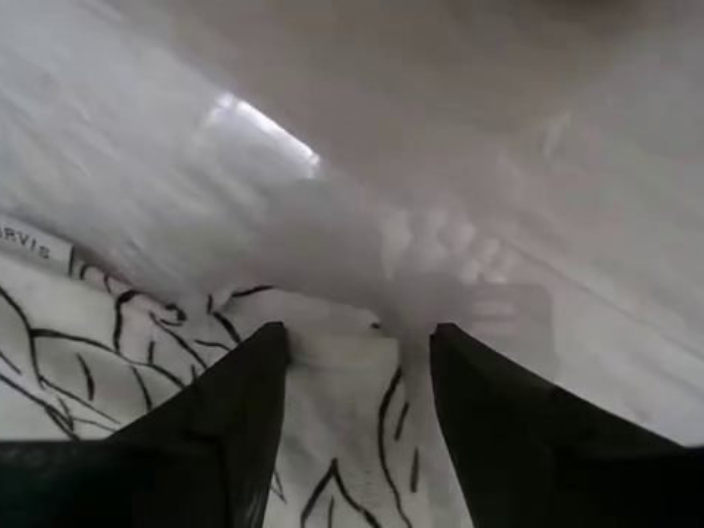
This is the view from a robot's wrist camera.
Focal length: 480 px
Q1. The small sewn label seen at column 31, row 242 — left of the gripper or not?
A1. yes

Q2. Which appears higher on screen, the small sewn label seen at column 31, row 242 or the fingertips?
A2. the small sewn label seen at column 31, row 242

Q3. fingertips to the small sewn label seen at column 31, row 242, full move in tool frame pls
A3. left by 7.9 cm, up by 2.0 cm, forward by 1.5 cm

